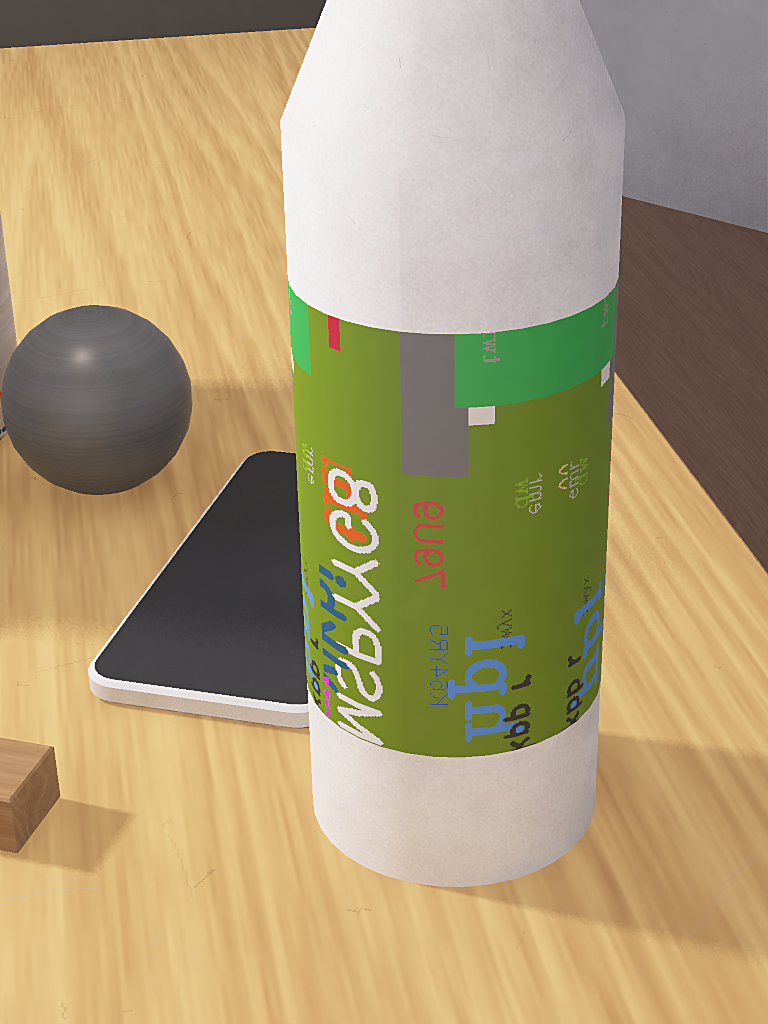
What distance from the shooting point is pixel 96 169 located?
3.217 feet

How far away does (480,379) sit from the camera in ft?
1.268

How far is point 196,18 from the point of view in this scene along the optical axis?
123.8 cm

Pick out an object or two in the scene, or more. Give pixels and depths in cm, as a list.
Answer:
- ball [96, 399]: 60.2 cm

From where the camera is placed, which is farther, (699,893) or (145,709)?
(145,709)

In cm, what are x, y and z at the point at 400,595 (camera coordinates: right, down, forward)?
(0.4, 1.9, 41.5)

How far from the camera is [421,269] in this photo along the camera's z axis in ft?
1.231

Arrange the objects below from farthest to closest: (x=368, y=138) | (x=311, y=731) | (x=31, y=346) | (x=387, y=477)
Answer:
1. (x=31, y=346)
2. (x=311, y=731)
3. (x=387, y=477)
4. (x=368, y=138)

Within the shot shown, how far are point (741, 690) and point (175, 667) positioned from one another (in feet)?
0.545

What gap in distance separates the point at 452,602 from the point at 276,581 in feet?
0.545

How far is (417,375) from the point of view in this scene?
387 millimetres

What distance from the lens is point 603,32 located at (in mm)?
2994

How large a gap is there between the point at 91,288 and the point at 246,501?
242mm

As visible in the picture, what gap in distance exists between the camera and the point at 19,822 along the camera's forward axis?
465 mm

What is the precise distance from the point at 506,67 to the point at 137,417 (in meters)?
0.273

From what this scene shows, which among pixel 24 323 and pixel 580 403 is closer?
pixel 580 403

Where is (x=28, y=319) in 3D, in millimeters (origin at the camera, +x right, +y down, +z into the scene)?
(-156, -85, 792)

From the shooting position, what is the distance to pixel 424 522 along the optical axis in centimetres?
40.4
